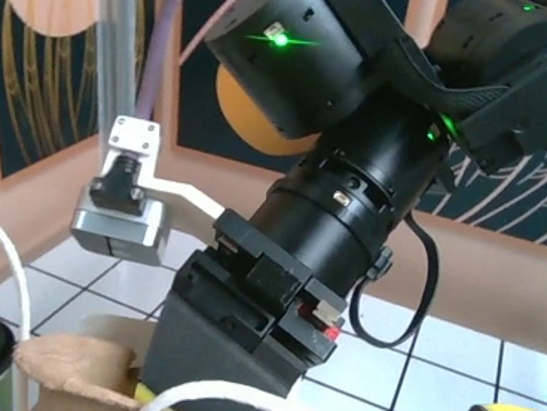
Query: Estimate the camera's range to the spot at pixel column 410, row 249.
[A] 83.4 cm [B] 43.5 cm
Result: [A]
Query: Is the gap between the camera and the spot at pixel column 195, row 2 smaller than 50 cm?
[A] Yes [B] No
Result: [B]
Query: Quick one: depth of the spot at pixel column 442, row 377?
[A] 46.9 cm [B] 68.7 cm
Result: [B]
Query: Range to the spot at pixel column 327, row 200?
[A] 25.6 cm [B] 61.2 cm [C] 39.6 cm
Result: [A]
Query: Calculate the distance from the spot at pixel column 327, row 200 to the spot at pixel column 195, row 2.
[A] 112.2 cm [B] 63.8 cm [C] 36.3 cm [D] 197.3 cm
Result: [B]
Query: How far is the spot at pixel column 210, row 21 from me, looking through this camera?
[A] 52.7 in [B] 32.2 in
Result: [B]
